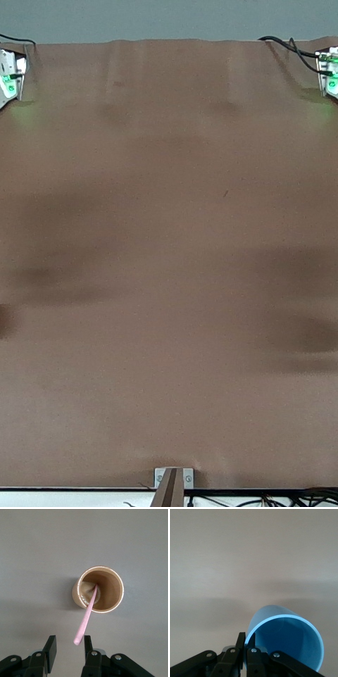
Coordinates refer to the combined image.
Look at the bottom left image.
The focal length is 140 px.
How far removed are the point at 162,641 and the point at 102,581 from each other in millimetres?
240

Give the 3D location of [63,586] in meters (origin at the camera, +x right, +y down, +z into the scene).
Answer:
(-0.051, -0.016, 0.335)

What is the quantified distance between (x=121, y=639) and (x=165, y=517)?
1.135ft

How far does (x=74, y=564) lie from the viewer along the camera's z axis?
0.339 m

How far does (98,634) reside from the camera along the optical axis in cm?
34.2

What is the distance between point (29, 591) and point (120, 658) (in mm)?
277

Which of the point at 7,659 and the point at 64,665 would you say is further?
the point at 64,665

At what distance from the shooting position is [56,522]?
337 millimetres

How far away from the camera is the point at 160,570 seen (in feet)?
1.199

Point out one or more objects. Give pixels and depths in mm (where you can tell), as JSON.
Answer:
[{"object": "orange-brown cup", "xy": [75, 593]}, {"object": "chopstick", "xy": [86, 617], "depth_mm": 186}]

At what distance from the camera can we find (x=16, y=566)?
32.3 cm

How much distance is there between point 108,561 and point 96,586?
80 mm

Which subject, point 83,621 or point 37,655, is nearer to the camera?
point 37,655

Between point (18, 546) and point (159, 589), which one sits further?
point (159, 589)

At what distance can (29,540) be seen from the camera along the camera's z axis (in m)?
0.328

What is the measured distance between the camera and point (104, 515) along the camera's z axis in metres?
0.351

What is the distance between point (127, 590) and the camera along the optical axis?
0.353 m

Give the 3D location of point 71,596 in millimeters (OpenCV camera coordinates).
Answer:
(-32, 9, 336)
